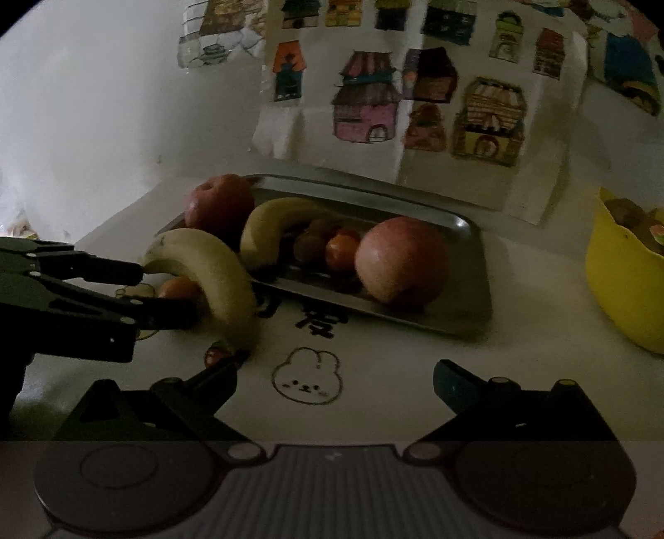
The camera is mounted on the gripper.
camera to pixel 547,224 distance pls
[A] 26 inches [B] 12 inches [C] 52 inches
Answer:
[B]
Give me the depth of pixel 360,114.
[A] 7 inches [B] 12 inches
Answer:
[B]
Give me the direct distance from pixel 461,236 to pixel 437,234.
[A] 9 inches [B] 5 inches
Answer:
[B]
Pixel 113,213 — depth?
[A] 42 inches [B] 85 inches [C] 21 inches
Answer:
[C]
